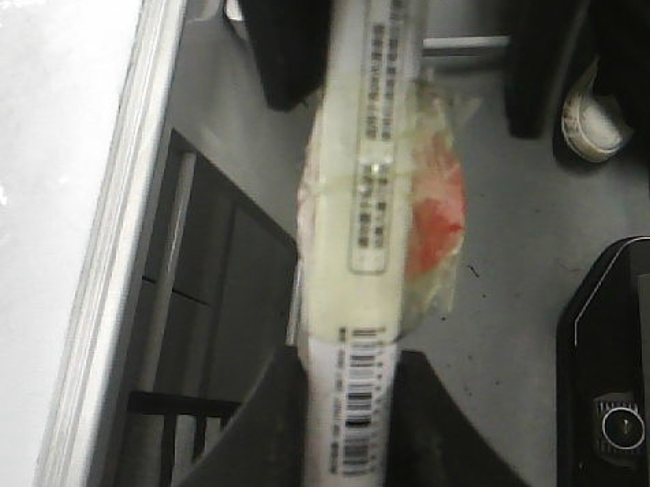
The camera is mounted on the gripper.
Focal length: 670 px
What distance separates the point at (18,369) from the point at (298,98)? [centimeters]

About 21.2 cm.

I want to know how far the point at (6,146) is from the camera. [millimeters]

About 276 mm.

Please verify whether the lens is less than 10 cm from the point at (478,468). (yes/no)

Yes.

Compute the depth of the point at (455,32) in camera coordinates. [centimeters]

About 113.5 cm.

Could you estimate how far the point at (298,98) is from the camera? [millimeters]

About 105 mm.

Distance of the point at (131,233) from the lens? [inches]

About 11.7 in.

